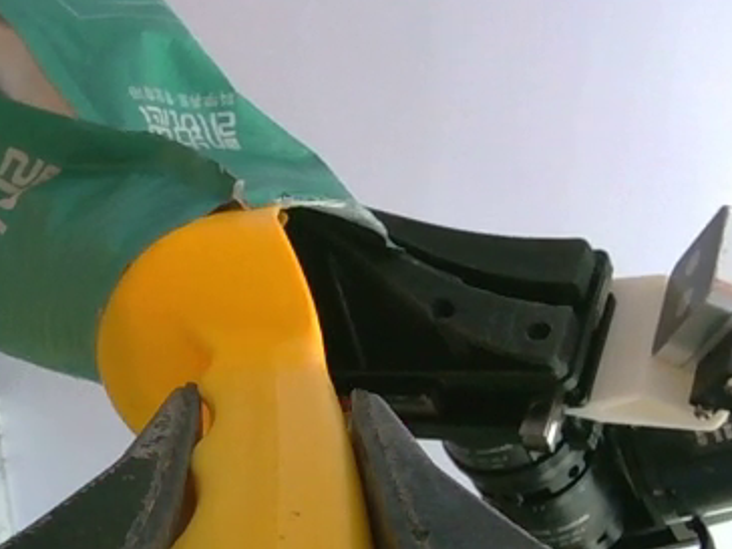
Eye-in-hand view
(1) Camera distance of the surface at [664, 93]?
1. 0.556m
2. 0.790m
Solution: 2
(2) Tell me how far into the scene the surface at [415, 196] sits, measured from the camera.
1. 1.678m
2. 0.801m
Solution: 2
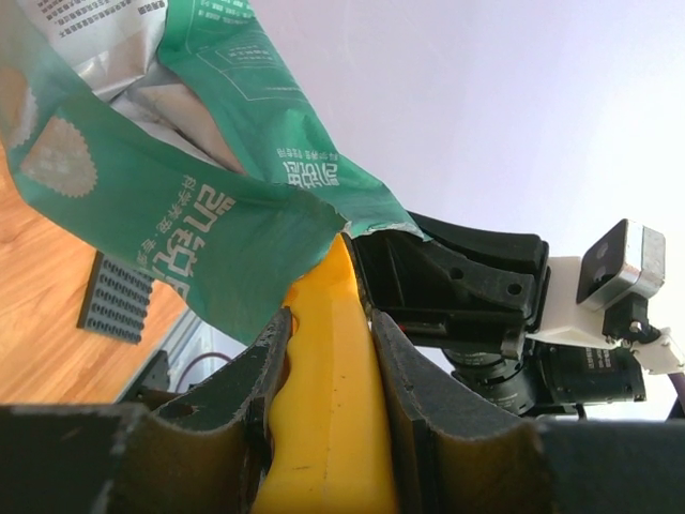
(3) Camera distance of the surface at [651, 36]?
1. 1.052m
2. 0.258m
3. 0.659m
4. 0.413m
Solution: 3
(4) Tell me how far into the scene the surface at [158, 141] sits, measured from the camera.
1. 0.217m
2. 0.069m
3. 0.123m
Solution: 1
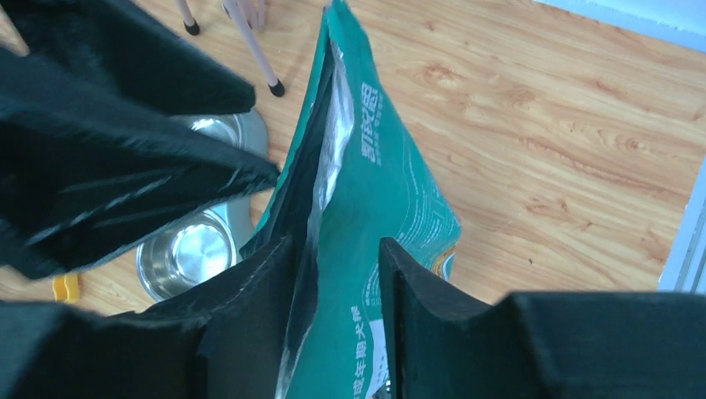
(5) Camera distance of the surface at [208, 331]?
1. 0.035m
2. 0.063m
Solution: 2
(6) Tell me how far into the scene the surface at [395, 267] sits, measured from the camera.
1. 0.329m
2. 0.105m
3. 0.185m
4. 0.059m
Solution: 2
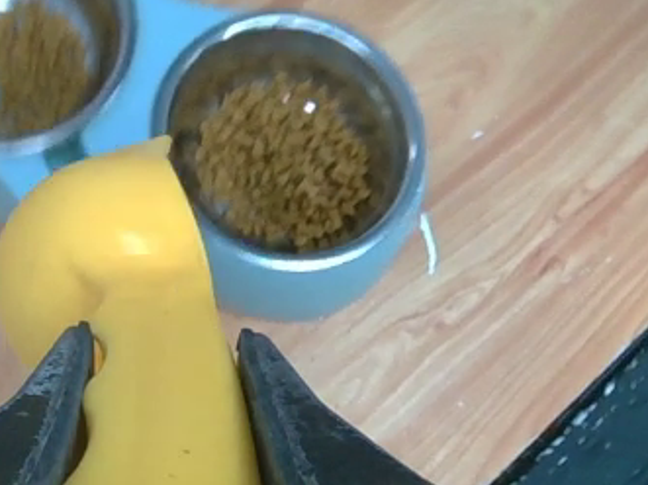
(7) Camera distance of the surface at [32, 94]?
1. 1.976m
2. 0.922m
3. 4.233m
4. 0.431m
Solution: 4
(8) Tell me how far into the scene the surface at [163, 169] sits, measured from the camera.
1. 0.178m
2. 0.083m
Solution: 1
